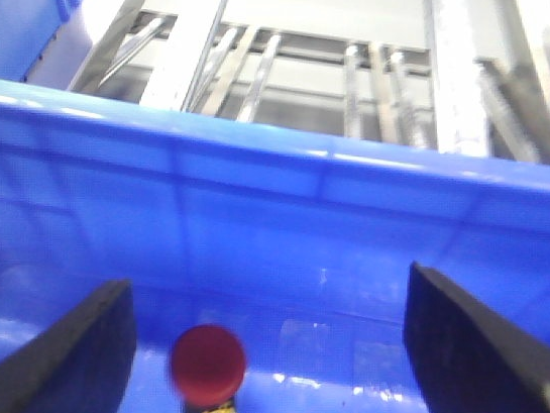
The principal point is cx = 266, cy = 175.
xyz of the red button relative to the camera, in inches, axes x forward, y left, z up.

(9.6, 1.1, -3.6)

